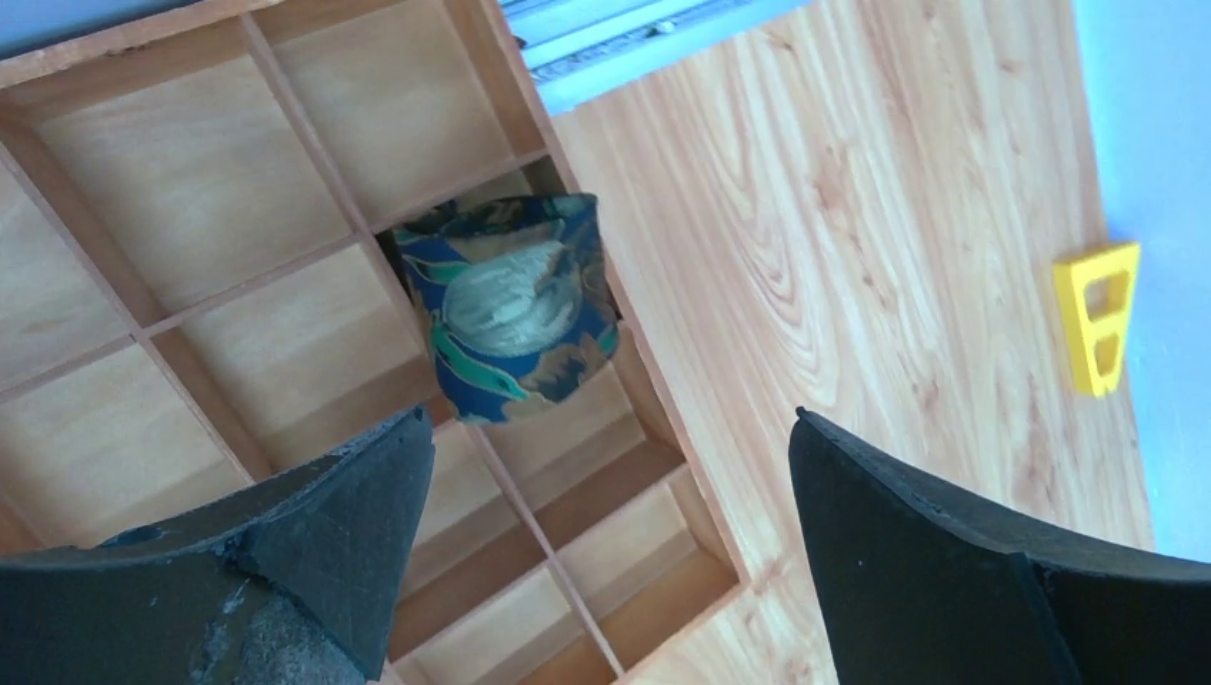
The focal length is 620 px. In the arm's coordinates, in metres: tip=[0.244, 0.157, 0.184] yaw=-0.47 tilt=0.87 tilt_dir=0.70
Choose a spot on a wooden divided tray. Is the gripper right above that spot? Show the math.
Wooden divided tray: at (220, 149)
Going straight down, the gripper lands at: (512, 372)
Error right in the image ≈ -0.099 m
Error up in the image ≈ 0.085 m
Image right, in the arm's axes = (cos(yaw), sin(yaw)) = (cos(-0.47), sin(-0.47)) = (0.892, -0.453)
Image up, in the arm's axes = (-sin(yaw), cos(yaw)) = (0.453, 0.892)
Move = error right · image right + error up · image up = -0.099 · (0.892, -0.453) + 0.085 · (0.453, 0.892) = (-0.050, 0.121) m
Goal = tip + move = (0.244, 0.157) + (-0.050, 0.121) = (0.194, 0.278) m
Length of the move = √((-0.050)² + 0.121²) = 0.131 m
Lined up (within 0.02 m)? 0.131 ≥ 0.02, so no
